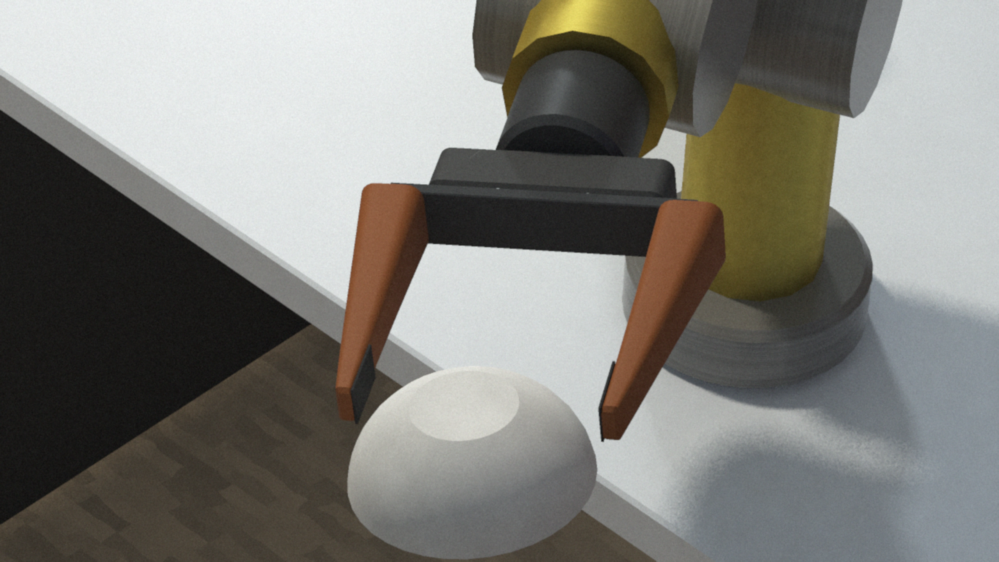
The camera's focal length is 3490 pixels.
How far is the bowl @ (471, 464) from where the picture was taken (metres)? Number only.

1.16

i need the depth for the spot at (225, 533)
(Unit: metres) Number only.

2.52

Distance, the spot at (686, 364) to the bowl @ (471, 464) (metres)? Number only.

0.41

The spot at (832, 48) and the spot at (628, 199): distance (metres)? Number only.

0.20

